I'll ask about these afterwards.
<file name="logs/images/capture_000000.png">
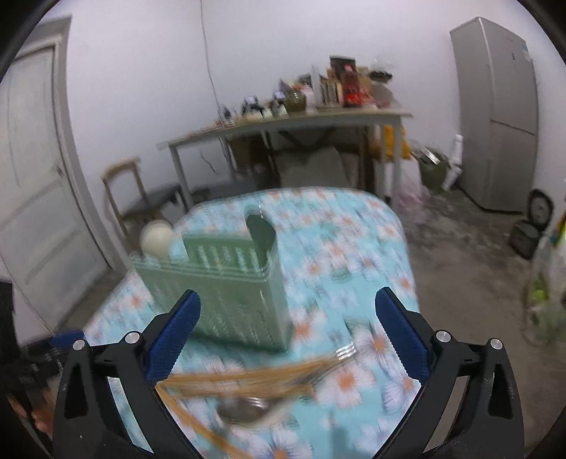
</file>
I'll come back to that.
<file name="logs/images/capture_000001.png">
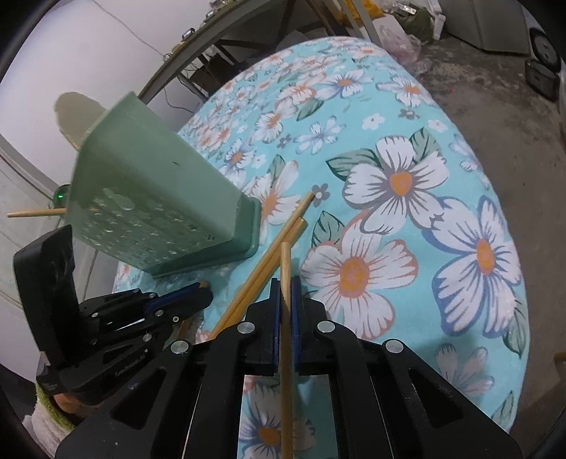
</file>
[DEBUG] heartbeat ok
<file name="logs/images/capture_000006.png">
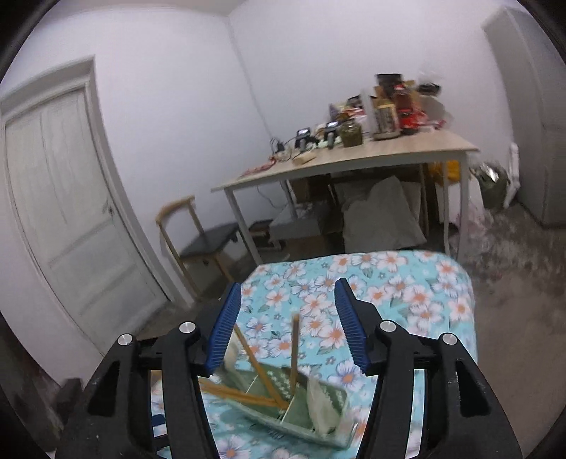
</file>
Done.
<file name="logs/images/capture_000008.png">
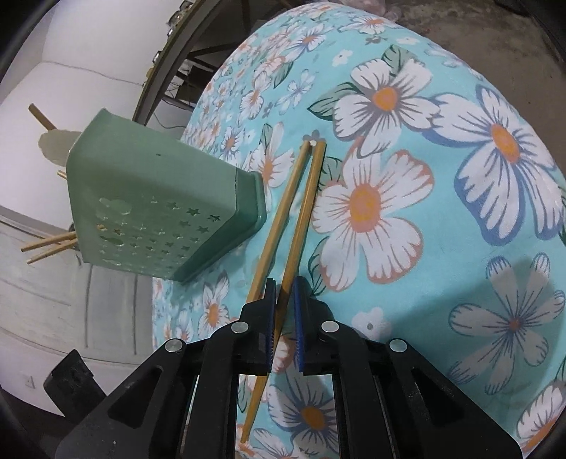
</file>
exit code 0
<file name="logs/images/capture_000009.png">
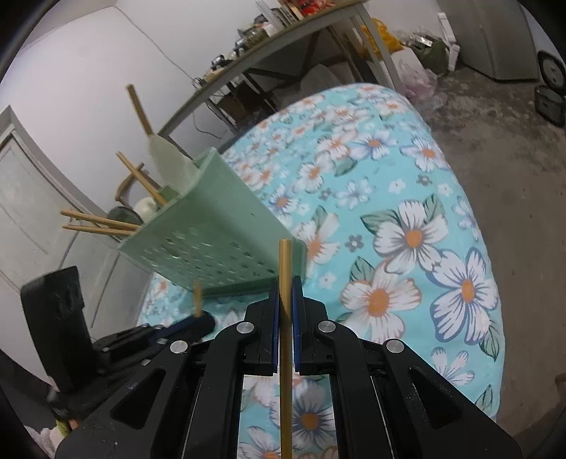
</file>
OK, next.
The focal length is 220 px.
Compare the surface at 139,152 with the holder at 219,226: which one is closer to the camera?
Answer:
the holder at 219,226
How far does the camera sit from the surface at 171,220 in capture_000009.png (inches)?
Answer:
5.8in
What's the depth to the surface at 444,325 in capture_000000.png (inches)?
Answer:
25.7in
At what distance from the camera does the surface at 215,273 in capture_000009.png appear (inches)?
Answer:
8.5in
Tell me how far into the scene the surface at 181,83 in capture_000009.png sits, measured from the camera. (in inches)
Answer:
64.8in
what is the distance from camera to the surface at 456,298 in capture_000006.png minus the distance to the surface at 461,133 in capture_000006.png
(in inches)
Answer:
-37.6in
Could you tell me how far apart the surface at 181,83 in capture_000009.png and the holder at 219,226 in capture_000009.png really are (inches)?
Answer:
93.8in
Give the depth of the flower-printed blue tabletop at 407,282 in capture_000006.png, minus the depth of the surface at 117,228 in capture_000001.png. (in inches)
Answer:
10.7in
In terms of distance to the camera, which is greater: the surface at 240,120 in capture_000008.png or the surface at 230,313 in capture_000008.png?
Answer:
the surface at 240,120 in capture_000008.png
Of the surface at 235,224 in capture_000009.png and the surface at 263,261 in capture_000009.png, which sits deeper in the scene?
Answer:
the surface at 263,261 in capture_000009.png
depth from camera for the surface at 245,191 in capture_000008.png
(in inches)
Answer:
6.2in
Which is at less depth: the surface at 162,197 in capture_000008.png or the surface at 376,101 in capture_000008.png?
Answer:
the surface at 376,101 in capture_000008.png
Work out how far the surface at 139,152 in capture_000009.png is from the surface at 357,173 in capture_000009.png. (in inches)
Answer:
66.0in
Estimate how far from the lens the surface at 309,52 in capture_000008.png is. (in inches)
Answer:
5.8in
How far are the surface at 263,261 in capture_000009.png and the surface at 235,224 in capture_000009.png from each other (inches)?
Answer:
1.9in
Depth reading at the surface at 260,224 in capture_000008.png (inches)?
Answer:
6.0in
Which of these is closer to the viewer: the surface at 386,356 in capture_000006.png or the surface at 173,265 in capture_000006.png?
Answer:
the surface at 386,356 in capture_000006.png
